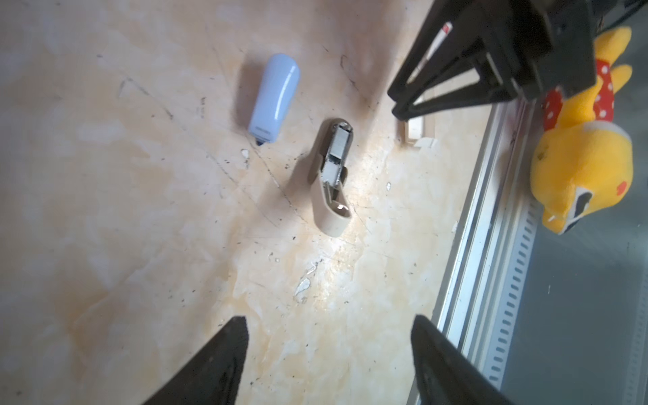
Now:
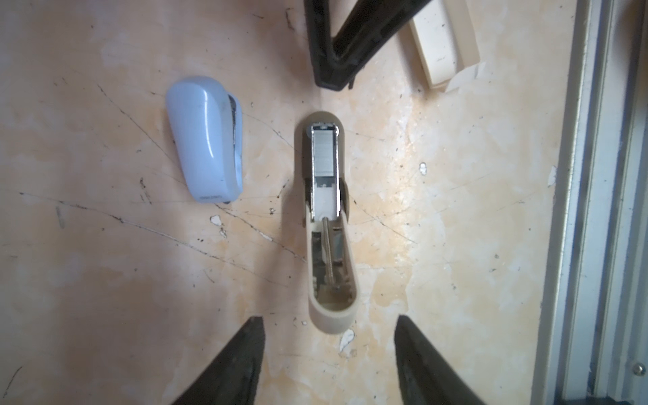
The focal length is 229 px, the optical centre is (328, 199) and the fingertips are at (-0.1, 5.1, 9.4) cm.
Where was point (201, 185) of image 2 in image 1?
[263, 119]
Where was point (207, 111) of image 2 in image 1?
[289, 79]
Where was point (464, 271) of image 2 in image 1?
[394, 267]
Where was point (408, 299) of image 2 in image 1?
[354, 272]
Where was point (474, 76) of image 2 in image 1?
[430, 145]
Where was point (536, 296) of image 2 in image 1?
[431, 303]
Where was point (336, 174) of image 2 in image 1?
[342, 160]
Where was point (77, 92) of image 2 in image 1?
[188, 19]
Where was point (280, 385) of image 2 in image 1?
[237, 308]
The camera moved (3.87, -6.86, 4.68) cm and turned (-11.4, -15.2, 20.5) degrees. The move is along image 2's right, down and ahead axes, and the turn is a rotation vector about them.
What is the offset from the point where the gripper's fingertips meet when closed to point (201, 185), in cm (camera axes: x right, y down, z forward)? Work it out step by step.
Same point in image 1: (263, 119)
Lens distortion: small
Without the rotation = (263, 119) rotated by (11.4, 15.2, -20.5) degrees = (289, 89)
Disparity in y = 89 − 185 = -96 px
Pixels from centre = 89 − 199 = -110 px
Depth = (focal length × move down − pixels from centre × move ahead) ÷ disparity = (229 × (-6.86) − (-110) × 4.68) ÷ (-96) = (-1570.94 − (-514.8)) ÷ (-96) = -1056.14 ÷ (-96) = 11.0 cm
Right of the camera = (x − centre x) × depth ÷ focal length = (201 − 328) × 11.0 ÷ 229 = -6.1 cm
Down from the camera = (y − centre y) × depth ÷ focal length = (185 − 199) × 11.0 ÷ 229 = -0.7 cm
From the fingertips = (right, down, depth) − fingertips = (-6.1, -0.7, 11.0) − (-0.1, 5.1, 9.4) = (-6.0, -5.8, 1.6) cm
Is that point where the fingertips would close? no
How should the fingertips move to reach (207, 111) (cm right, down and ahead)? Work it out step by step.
Same point in image 1: (289, 79)
Lens distortion: small
Without the rotation = (289, 79) rotated by (11.4, 15.2, -20.5) degrees = (296, 34)
Disparity in x = 296 − 207 = 89 px
Pixels from centre = 296 − 328 = -32 px
Depth = (focal length × move right − pixels from centre × move ahead) ÷ disparity = (229 × 3.87 − (-32) × 4.68) ÷ 89 = (886.23 − (-149.76)) ÷ 89 = 1035.99 ÷ 89 = 11.6 cm
Right of the camera ≈ -6.2 cm
Down from the camera ≈ -4.2 cm
From the fingertips = (right, down, depth) − fingertips = (-6.2, -4.2, 11.6) − (-0.1, 5.1, 9.4) = (-6.1, -9.3, 2.2) cm
Is that point where the fingertips would close? no
